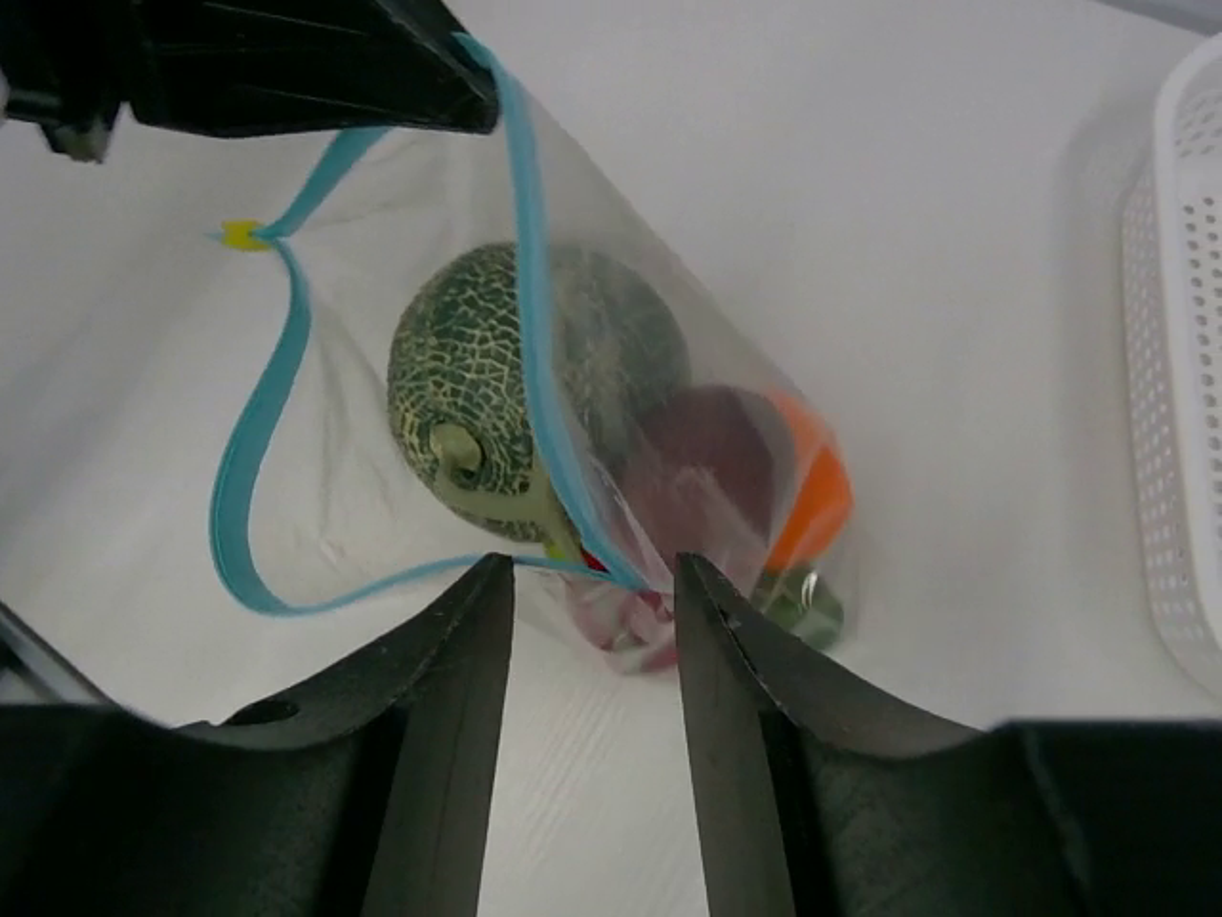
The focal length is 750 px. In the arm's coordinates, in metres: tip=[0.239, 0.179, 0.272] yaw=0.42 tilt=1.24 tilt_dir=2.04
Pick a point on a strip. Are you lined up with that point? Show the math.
Strip: at (239, 497)
Spot straight below the gripper: (661, 678)
Gap right in the image ≈ -0.256 m
Gap up in the image ≈ 0.108 m
Image right, in the arm's axes = (cos(yaw), sin(yaw)) = (cos(0.42), sin(0.42)) = (0.913, 0.408)
Image up, in the arm's axes = (-sin(yaw), cos(yaw)) = (-0.408, 0.913)
Move = gap right × image right + gap up × image up = -0.256 × (0.913, 0.408) + 0.108 × (-0.408, 0.913) = (-0.278, -0.006) m
Goal = tip + move = (0.239, 0.179) + (-0.278, -0.006) = (-0.039, 0.173) m
Distance to move = √((-0.278)² + (-0.006)²) = 0.278 m
Lined up (within 0.02 m)? 0.278 ≥ 0.02, so no
